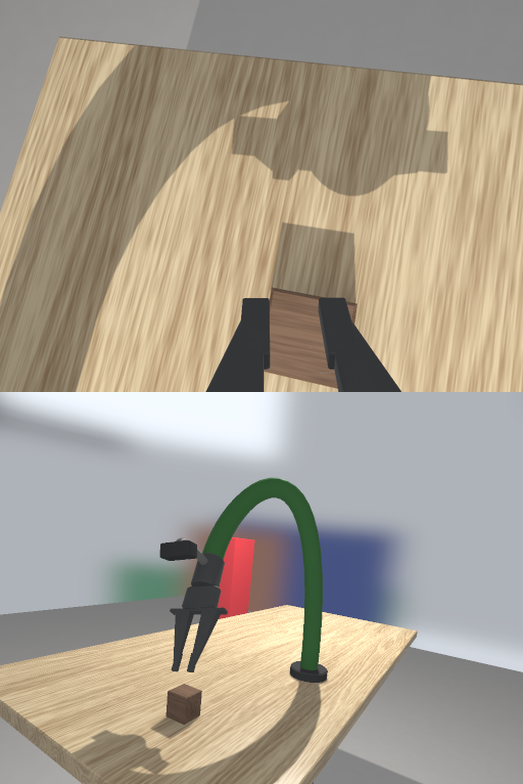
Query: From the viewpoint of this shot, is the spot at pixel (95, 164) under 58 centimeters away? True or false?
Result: true
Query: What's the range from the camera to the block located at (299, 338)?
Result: 20.6 centimeters
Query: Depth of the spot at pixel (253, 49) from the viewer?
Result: 129.2 centimeters
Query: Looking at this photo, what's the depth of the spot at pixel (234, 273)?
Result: 26.6 centimeters
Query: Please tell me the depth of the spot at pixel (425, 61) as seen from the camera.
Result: 118.7 centimeters
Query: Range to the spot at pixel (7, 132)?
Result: 138.8 centimeters
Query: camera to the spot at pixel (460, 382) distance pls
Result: 23.1 centimeters
